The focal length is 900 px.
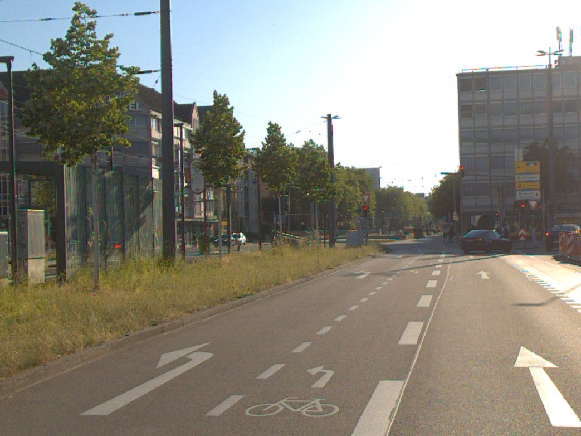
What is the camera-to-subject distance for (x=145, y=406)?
8.18m

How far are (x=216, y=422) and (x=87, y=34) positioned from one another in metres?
13.3

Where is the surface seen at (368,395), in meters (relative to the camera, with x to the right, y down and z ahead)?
(0.72, 1.57, 8.31)

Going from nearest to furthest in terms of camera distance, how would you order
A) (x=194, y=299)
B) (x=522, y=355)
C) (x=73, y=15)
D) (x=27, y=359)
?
(x=27, y=359)
(x=522, y=355)
(x=194, y=299)
(x=73, y=15)

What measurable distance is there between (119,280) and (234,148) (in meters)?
8.97

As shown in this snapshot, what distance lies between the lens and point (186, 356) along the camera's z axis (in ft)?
36.8

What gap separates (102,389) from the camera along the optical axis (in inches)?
357

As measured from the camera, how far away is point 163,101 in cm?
2531

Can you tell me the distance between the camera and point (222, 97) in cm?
2930

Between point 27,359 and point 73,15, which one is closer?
point 27,359

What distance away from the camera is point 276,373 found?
9.89 m

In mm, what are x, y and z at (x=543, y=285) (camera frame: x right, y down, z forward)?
(6819, 1746, 23704)

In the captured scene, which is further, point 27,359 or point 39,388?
point 27,359

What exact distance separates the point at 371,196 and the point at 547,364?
189 ft

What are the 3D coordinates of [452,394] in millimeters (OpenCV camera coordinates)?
(1509, 1573, 8307)

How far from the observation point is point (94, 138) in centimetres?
1829

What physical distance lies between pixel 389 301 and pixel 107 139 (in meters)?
6.68

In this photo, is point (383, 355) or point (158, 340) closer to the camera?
point (383, 355)

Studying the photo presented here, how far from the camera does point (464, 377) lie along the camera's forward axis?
30.4ft

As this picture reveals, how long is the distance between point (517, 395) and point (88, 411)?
12.6 ft

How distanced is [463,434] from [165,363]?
4.87 meters

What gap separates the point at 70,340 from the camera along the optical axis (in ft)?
38.6

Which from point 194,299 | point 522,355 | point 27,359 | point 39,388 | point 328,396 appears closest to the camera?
point 328,396
